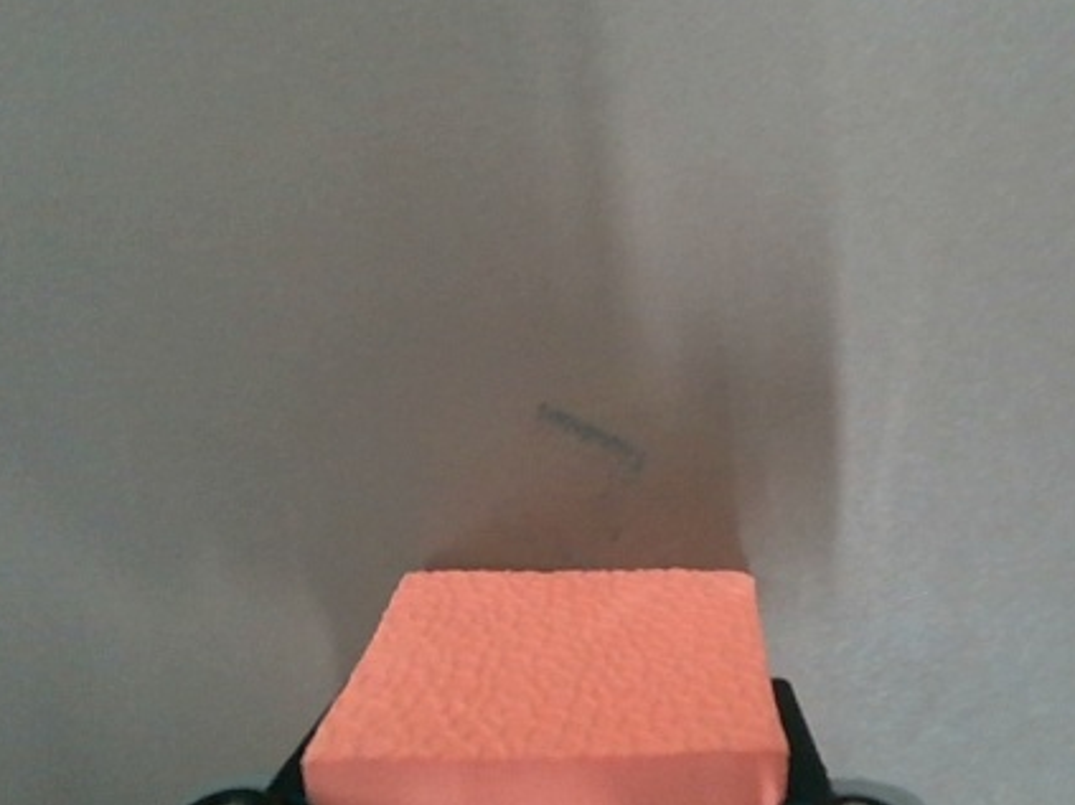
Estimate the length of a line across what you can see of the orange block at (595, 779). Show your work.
Physical size ≈ 5.6 cm
Opposite edges: (306, 779), (784, 779)
Size in the image = 784 − 306 = 478 px
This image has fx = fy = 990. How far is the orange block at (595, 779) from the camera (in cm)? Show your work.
Depth = focal length × physical size / size in the image = 990 × 5.6 / 478 = 11.6 cm
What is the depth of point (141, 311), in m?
0.167
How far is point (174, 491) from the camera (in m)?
0.173
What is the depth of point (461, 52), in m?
0.158
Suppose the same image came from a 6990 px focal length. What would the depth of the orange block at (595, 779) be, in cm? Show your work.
Depth = focal length × physical size / size in the image = 6990 × 5.6 / 478 = 81.9 cm
